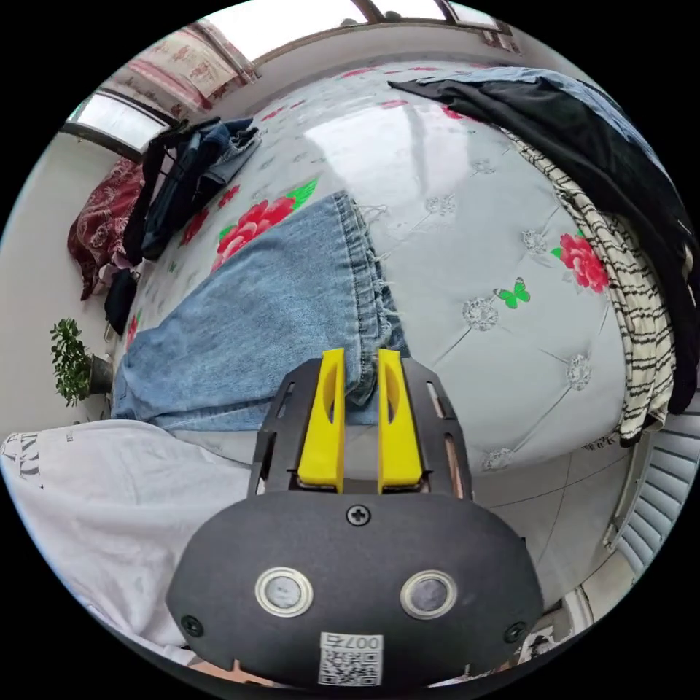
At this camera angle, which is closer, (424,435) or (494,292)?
(424,435)

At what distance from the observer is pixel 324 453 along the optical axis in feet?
0.22

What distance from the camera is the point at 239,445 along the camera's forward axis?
0.23 meters

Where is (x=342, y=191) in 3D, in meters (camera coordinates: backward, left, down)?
(-0.215, 0.014, -0.217)

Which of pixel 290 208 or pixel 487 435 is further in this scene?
pixel 290 208

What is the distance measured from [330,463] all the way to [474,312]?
6.19 inches

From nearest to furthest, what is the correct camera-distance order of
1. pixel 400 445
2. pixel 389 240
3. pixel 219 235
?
pixel 400 445, pixel 389 240, pixel 219 235

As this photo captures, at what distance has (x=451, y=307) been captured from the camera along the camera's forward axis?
15.7 centimetres

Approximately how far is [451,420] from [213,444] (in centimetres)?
32.0

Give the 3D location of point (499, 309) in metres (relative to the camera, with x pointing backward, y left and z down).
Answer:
(-0.143, -0.123, -0.041)

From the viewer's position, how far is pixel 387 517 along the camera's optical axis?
43 millimetres

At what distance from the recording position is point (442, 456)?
2.46 inches

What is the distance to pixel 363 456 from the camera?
0.558 feet

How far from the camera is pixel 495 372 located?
140mm

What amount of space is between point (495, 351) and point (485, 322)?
0.083ft

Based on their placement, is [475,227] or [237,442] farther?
[237,442]

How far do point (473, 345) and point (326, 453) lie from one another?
0.462 feet

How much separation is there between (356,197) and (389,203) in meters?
0.05

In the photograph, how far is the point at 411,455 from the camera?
6.4cm

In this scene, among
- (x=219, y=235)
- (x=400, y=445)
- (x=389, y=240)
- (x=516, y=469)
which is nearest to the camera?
(x=400, y=445)

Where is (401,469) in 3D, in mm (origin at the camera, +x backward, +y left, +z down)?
(-61, -16, 36)

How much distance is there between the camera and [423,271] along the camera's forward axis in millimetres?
169

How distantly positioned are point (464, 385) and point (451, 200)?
7.58 inches
